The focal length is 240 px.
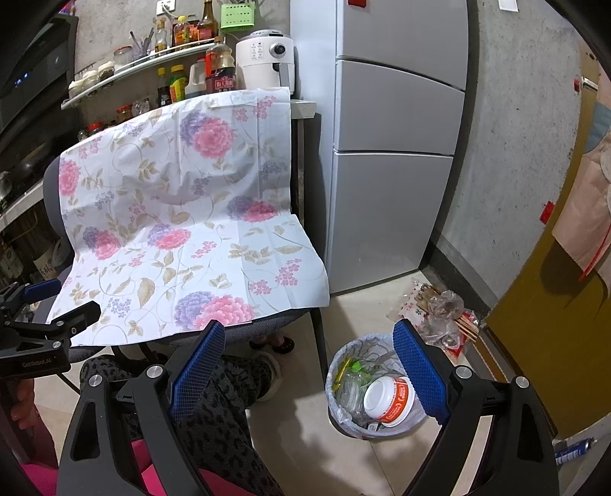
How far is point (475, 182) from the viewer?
28.82 inches

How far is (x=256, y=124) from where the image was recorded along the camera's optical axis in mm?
527

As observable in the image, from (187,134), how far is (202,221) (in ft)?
0.841

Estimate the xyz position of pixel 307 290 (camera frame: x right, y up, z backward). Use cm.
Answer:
(0.0, -5.5, -41.9)

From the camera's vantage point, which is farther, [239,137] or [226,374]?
[239,137]

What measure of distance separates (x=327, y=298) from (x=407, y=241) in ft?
2.117

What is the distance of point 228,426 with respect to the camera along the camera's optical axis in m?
0.288

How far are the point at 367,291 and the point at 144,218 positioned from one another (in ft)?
3.006

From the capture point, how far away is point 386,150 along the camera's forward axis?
62.5 centimetres

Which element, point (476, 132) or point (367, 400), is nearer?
point (367, 400)

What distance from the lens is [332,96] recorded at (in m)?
0.524

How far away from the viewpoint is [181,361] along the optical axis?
0.075 meters

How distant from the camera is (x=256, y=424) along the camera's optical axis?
0.609 metres

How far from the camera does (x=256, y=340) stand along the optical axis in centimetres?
71.3

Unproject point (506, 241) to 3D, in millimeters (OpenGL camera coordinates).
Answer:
(749, 69, -652)

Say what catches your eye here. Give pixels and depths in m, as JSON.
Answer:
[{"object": "trash bin", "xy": [376, 385], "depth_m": 0.519}]

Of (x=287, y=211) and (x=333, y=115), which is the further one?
(x=287, y=211)

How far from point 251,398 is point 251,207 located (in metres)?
0.504
